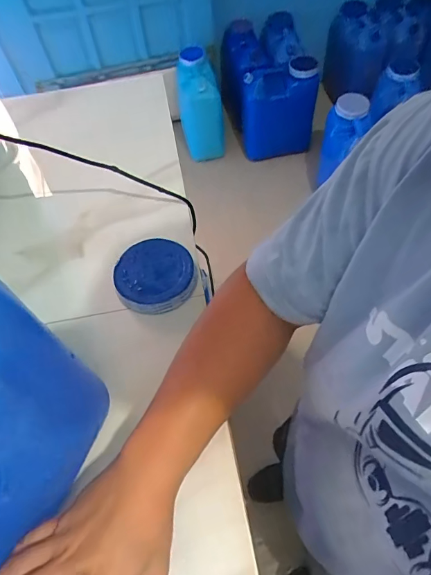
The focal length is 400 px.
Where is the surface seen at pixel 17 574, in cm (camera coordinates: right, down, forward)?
(-14.8, 21.5, 30.2)

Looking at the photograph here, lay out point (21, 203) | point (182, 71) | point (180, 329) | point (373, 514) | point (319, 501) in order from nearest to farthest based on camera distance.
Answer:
point (373, 514), point (319, 501), point (180, 329), point (21, 203), point (182, 71)

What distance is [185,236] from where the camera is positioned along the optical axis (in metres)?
0.73

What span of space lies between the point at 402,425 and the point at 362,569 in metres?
0.17

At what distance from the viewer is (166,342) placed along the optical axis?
565 mm

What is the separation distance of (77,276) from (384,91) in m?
1.49

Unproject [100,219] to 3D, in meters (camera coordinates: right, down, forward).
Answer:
(-0.194, -0.113, 0.677)

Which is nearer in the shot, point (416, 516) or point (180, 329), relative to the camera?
point (416, 516)

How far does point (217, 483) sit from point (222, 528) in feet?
0.15

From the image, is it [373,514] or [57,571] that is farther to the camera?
[373,514]

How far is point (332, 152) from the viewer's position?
148.2 cm

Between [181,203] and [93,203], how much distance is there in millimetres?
151

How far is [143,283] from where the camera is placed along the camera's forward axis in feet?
1.91

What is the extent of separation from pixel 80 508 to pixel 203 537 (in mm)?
173

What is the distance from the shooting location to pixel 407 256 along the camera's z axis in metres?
0.25

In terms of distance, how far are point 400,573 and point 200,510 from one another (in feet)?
0.71

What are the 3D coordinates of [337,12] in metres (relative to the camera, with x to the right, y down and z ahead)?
(0.483, -1.086, 1.593)

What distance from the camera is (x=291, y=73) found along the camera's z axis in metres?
1.57

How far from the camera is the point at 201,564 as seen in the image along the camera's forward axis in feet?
1.40

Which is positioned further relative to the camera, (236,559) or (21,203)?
(21,203)

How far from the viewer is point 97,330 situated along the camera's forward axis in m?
0.55

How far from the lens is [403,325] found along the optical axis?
9.97 inches

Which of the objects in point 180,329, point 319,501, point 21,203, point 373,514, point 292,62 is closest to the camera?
point 373,514
